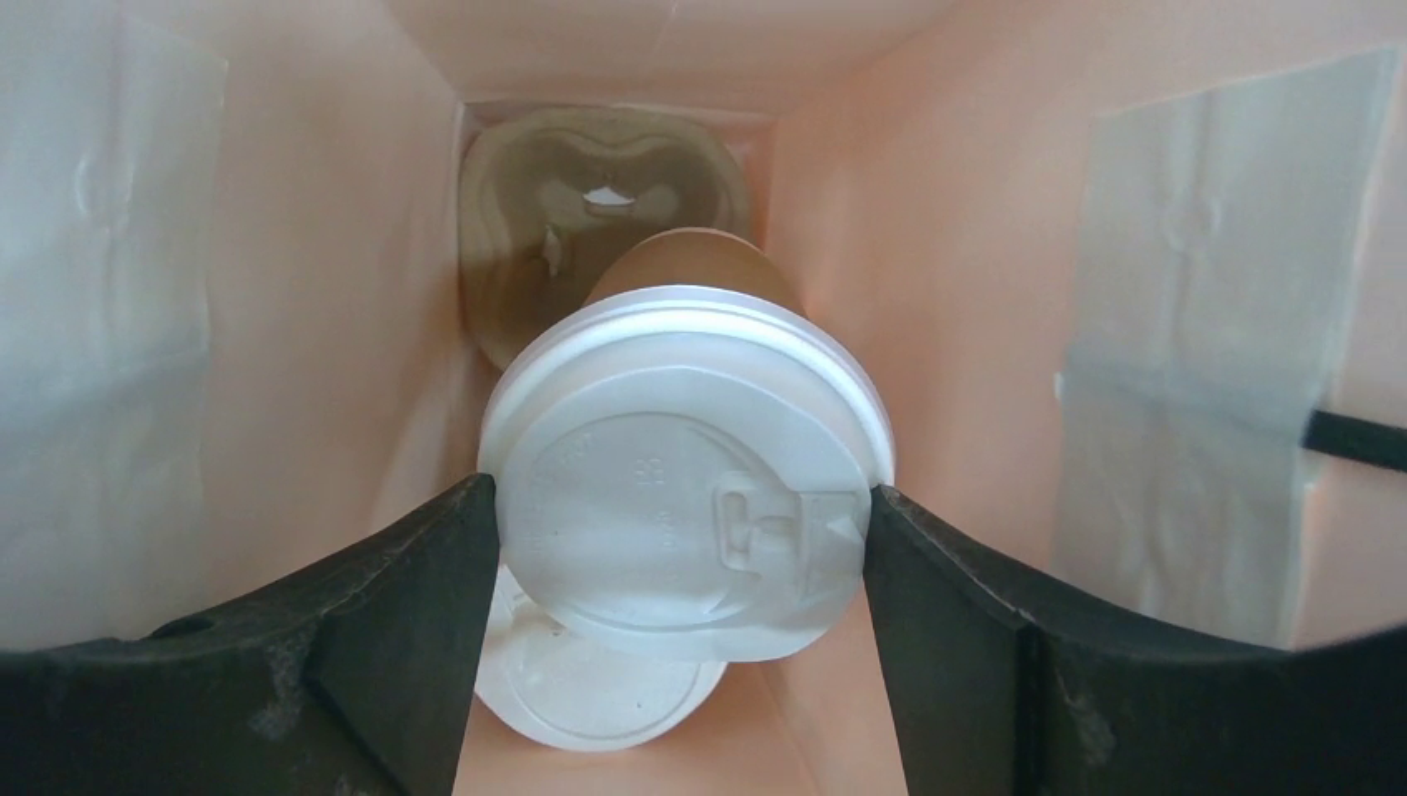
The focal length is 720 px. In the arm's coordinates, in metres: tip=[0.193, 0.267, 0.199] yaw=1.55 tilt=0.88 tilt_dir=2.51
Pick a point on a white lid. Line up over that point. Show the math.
White lid: at (686, 448)
Spot straight below the gripper: (680, 494)
Gap right in the picture: about -0.007 m
Gap up in the picture: about 0.014 m
Picture right, in the arm's axes = (cos(yaw), sin(yaw)) = (cos(1.55), sin(1.55)) = (0.021, 1.000)
Picture up, in the arm's axes = (-sin(yaw), cos(yaw)) = (-1.000, 0.021)
Move = gap right * picture right + gap up * picture up = -0.007 * (0.021, 1.000) + 0.014 * (-1.000, 0.021) = (-0.014, -0.007) m
New position = tip + move = (0.193, 0.267) + (-0.014, -0.007) = (0.179, 0.260) m
Length of the move = sqrt((-0.014)^2 + (-0.007)^2) = 0.016 m
Lined up already (within 0.02 m)? 0.016 < 0.02, so yes
